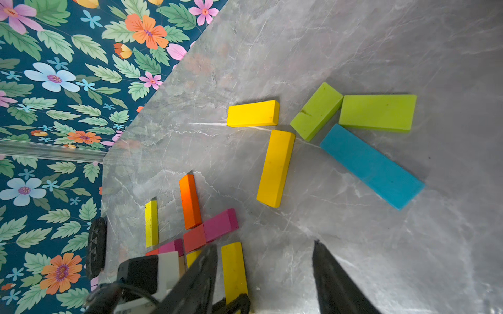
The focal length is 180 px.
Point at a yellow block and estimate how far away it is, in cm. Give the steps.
Position in the image: (280, 148)
Edges: (264, 165), (287, 171)
Span in the image = √((287 − 264)² + (171 − 165)²) = 24 px
Actual span ≈ 3.1 cm
Distance from the camera = focal length × actual span / span in the image = 180 × 3.1 / 24 = 23.2 cm
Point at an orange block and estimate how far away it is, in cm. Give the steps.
Position in the image: (187, 183)
Edges: (186, 175), (194, 226)
Span in the image = √((194 − 186)² + (226 − 175)²) = 52 px
Actual span ≈ 8.9 cm
Distance from the camera = focal length × actual span / span in the image = 180 × 8.9 / 52 = 30.8 cm
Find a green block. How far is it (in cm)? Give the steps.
Position in the image: (323, 104)
Edges: (306, 103), (327, 120)
Span in the image = √((327 − 306)² + (120 − 103)²) = 27 px
Actual span ≈ 3.2 cm
Distance from the camera = focal length × actual span / span in the image = 180 × 3.2 / 27 = 21.3 cm
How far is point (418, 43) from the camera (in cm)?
16.7
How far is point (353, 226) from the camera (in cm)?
17.8
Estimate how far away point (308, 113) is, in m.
0.208
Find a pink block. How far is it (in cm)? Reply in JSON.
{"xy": [222, 224], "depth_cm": 26.3}
